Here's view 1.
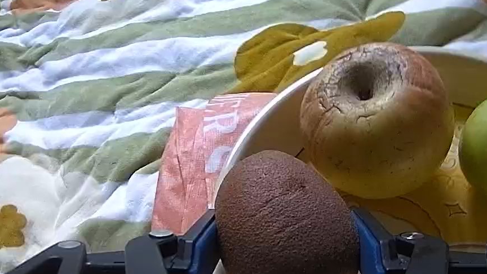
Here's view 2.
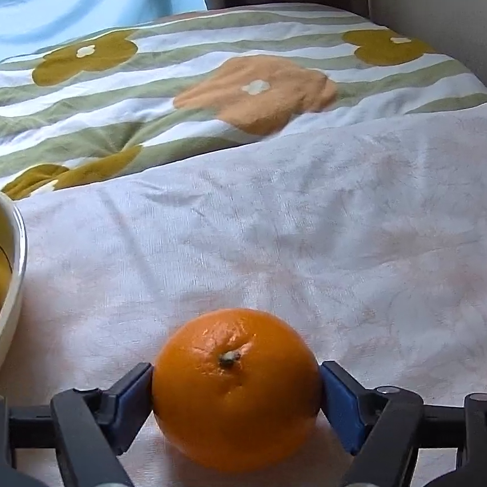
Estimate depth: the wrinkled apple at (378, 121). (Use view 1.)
6.5 inches
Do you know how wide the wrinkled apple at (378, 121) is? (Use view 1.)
2.6 inches
